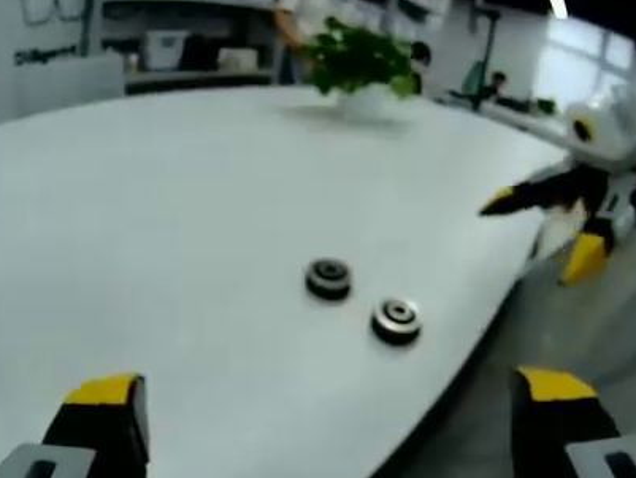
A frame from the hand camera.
<question>Depth of the potted plant located at x=360, y=61 from the viewer?</question>
<answer>81cm.</answer>
<question>Would you say point x=189, y=138 or point x=167, y=191 is farther from the camera?</question>
<answer>Point x=189, y=138.</answer>
<question>How much distance separates the camera from point x=532, y=96?</question>
<answer>390cm.</answer>
<question>Let me check the distance from the potted plant located at x=360, y=61 to point x=189, y=138.</question>
<answer>50cm.</answer>
<question>Could you estimate how far point x=551, y=30 is from the camera?</question>
<answer>337cm.</answer>
